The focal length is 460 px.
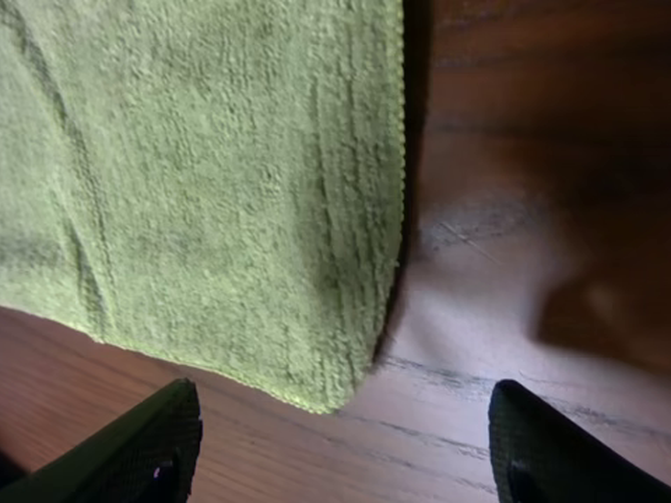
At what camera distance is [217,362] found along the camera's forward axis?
0.542 ft

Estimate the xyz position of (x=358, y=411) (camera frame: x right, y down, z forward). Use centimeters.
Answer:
(0.7, 4.9, 13.9)

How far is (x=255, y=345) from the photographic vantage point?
152mm

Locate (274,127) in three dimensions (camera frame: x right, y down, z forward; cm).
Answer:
(-1.7, -3.5, 12.7)

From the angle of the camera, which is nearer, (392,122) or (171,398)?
(171,398)

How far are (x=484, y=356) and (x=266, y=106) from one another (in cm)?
8.9

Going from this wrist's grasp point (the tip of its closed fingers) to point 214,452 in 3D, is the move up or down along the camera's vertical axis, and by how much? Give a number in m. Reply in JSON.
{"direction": "down", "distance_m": 0.047}

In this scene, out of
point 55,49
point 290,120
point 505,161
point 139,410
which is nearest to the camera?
point 139,410

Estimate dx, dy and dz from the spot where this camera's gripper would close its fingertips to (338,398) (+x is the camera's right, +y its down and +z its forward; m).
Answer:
(0.000, 0.010, 0.042)

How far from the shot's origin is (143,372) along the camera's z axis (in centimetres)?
19.7

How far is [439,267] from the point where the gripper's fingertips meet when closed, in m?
0.044

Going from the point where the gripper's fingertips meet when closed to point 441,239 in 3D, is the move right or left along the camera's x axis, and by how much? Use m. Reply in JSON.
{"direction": "right", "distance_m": 0.025}

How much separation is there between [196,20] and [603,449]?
142 mm

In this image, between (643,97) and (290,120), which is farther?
(290,120)

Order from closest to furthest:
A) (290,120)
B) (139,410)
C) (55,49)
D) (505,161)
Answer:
(139,410) → (505,161) → (290,120) → (55,49)

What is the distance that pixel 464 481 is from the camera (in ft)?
0.412

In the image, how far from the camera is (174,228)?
163mm

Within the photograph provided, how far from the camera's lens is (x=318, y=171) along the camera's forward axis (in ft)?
0.399

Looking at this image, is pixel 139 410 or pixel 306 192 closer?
pixel 139 410

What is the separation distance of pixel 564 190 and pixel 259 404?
0.122 m

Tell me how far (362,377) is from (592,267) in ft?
0.228

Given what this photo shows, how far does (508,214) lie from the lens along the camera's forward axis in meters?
0.102

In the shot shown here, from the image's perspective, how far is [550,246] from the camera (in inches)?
3.90

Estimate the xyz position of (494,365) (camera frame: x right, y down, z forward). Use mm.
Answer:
(40, 28, 113)

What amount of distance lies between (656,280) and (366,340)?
71 millimetres

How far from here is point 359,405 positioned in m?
0.138

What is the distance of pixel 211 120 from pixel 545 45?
3.74 inches
